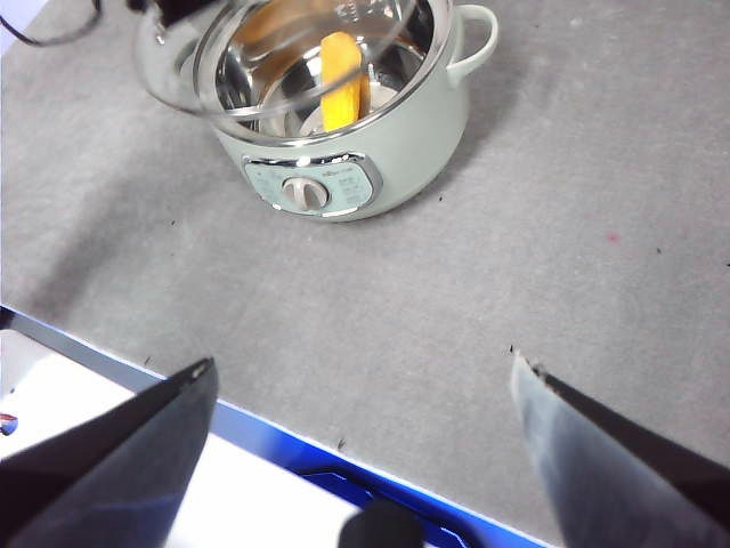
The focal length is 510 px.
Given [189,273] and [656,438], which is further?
[189,273]

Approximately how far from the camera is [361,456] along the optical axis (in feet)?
1.378

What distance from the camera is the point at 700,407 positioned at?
377 mm

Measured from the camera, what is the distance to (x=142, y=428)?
92 millimetres

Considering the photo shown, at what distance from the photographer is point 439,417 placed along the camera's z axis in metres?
0.419

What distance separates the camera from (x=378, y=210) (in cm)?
48.3

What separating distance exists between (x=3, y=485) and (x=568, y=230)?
45.7 centimetres

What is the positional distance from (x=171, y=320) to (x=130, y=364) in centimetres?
5.7

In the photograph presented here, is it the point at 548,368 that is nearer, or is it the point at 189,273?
the point at 548,368

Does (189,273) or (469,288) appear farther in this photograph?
(189,273)

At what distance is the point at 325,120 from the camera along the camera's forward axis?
48.6 cm

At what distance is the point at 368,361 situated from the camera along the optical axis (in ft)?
1.487

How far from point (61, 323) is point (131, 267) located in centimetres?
9.2

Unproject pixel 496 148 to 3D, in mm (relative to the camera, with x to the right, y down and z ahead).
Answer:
(123, -124, 516)

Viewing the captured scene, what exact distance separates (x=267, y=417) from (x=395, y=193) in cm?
23.0

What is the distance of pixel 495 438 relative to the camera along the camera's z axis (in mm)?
402

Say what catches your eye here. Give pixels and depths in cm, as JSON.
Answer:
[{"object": "hovering lid", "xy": [229, 71], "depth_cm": 49.0}, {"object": "corn", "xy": [338, 73], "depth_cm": 49.1}, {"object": "pot", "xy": [388, 147], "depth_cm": 42.1}]

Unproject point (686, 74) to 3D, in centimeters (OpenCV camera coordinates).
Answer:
(30.2, -19.1, 49.9)
